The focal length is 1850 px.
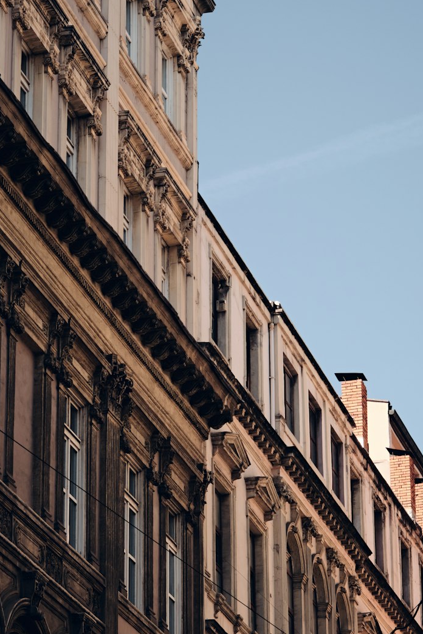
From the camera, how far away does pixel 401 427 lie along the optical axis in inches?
2309

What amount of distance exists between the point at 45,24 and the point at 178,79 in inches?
329

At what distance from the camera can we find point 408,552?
54419mm

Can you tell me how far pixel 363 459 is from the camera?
49271mm

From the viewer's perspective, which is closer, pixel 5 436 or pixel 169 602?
pixel 5 436

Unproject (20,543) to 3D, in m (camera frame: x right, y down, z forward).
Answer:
(-2.58, 3.06, 25.05)

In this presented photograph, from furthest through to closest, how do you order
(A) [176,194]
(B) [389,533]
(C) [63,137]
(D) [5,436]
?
(B) [389,533]
(A) [176,194]
(C) [63,137]
(D) [5,436]

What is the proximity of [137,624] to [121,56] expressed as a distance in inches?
404

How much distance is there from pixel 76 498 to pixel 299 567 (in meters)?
14.0

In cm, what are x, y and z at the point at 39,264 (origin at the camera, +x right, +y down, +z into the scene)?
(-252, -77, 2720)

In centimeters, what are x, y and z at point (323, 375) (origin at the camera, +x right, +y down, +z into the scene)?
(278, 147, 4614)

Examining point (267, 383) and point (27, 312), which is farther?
point (267, 383)

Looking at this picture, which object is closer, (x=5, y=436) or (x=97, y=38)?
(x=5, y=436)

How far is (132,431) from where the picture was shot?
30831mm

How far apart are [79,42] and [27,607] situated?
10.1m

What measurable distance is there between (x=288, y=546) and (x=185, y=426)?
7936 millimetres

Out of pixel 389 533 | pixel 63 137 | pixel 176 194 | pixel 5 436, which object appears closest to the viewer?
pixel 5 436

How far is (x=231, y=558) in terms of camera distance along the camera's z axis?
3651cm

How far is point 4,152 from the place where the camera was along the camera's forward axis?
1020 inches

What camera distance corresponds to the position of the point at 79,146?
102 ft

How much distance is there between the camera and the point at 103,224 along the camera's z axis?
95.2 feet

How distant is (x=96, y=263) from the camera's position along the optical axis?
29.1 m

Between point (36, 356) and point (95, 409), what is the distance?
2.29m
